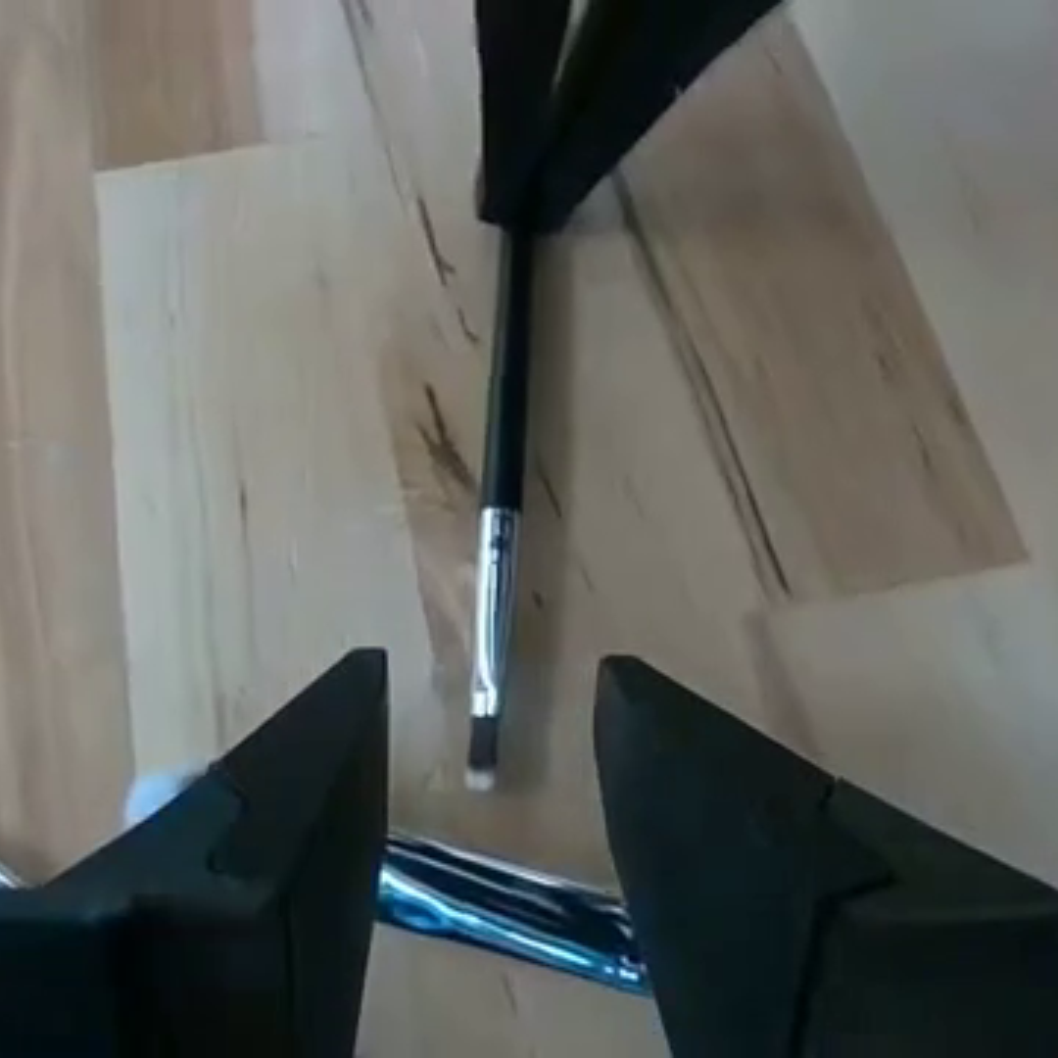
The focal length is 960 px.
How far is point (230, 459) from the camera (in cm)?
14.9
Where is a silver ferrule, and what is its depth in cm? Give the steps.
Location: (498, 527)
Endpoints: (488, 716), (499, 510)
Span in the image = sqrt((499 - 488)**2 + (716 - 510)**2) = 206 px
Physical span ~ 3.0 cm
Depth = focal length * physical span / span in the image = 960 * 3.0 / 206 = 14.0 cm
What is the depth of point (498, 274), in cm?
15.9
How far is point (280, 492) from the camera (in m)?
0.147
